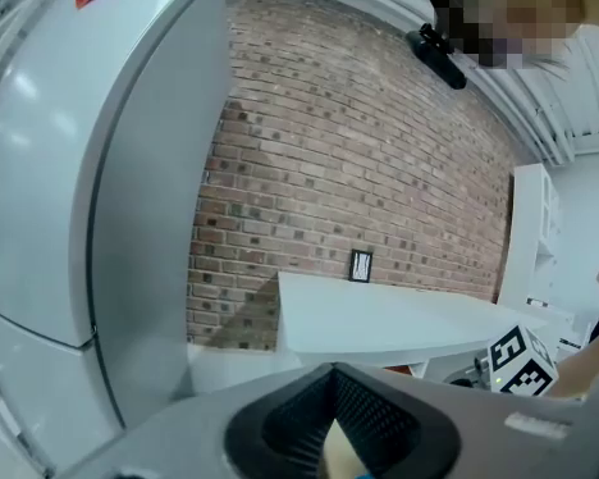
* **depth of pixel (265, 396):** 2.4 inches.
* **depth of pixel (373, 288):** 30.6 inches.
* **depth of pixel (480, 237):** 41.3 inches.
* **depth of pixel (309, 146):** 33.6 inches.
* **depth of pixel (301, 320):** 13.2 inches.
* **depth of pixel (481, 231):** 41.4 inches.
